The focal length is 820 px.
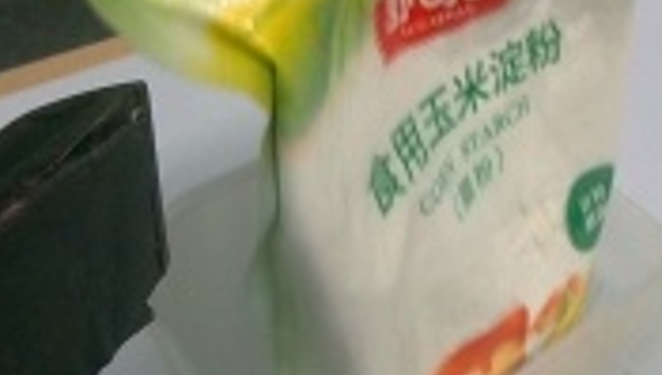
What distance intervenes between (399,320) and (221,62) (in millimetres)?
78

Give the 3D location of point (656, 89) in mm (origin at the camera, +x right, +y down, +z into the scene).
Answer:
(151, -45, 362)

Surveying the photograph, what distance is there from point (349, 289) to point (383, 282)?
0.43 inches

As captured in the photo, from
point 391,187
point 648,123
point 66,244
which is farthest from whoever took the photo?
point 648,123

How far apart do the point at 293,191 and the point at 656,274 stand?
0.13 meters

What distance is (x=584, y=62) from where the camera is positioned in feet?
0.65

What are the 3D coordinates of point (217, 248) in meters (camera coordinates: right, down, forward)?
(-0.026, 0.014, 0.210)

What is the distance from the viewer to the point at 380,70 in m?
0.15

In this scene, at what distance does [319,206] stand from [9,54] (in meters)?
1.33

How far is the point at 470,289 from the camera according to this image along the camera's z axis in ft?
0.63

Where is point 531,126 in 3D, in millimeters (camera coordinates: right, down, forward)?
(49, -14, 194)

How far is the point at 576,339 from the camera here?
0.671 feet

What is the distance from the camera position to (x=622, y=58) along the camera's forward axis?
204 mm

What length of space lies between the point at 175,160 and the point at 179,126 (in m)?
0.02

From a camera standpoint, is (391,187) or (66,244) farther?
(391,187)

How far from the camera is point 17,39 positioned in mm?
1390

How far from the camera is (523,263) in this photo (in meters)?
0.21

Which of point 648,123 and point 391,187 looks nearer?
point 391,187

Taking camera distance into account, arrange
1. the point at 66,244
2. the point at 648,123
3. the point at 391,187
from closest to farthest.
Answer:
the point at 66,244, the point at 391,187, the point at 648,123

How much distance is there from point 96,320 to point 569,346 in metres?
0.15

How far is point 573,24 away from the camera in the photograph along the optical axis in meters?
0.19

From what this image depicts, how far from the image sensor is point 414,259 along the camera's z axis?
17.0 cm
